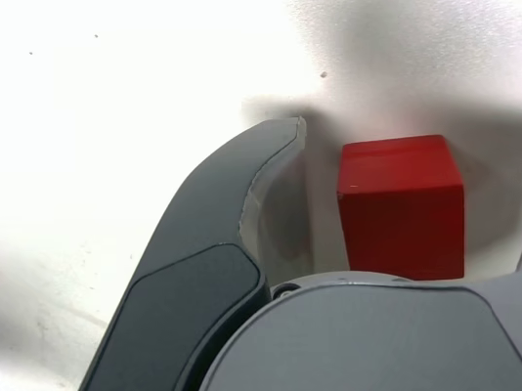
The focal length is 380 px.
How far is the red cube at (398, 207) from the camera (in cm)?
12.0
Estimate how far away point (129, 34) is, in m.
0.152
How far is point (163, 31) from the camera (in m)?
0.150
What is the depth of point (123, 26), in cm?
15.1
